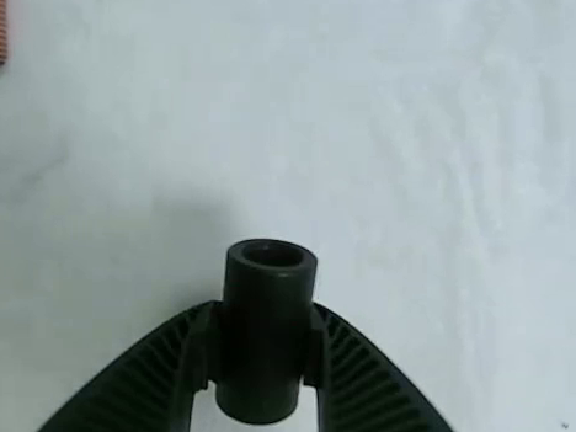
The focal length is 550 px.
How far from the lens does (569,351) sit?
5.71 inches

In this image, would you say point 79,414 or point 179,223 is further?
point 179,223

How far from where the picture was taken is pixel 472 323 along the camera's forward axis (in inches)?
5.68

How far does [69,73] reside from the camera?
14.2 centimetres

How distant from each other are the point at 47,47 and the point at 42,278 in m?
0.06

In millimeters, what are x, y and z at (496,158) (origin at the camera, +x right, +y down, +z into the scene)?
(53, -15, 143)

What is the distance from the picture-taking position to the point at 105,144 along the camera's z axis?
0.466ft

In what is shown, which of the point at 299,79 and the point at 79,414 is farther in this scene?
the point at 299,79

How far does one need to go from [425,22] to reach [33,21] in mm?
98

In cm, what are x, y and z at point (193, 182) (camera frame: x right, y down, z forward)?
(-2.4, -0.8, 14.2)

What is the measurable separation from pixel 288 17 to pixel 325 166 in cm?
3.8

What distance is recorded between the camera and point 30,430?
0.15m

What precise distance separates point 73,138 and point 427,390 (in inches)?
4.45

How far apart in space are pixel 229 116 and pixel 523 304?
9.0 cm

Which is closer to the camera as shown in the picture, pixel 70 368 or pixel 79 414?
pixel 79 414

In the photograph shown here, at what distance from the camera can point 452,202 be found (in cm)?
14.3

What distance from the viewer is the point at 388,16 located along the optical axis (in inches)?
5.56

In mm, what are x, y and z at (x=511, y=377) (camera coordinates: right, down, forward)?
(59, 42, 146)

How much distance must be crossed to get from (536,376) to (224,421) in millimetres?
83

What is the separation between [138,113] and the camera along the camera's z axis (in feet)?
0.47

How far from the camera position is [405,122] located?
0.14 m
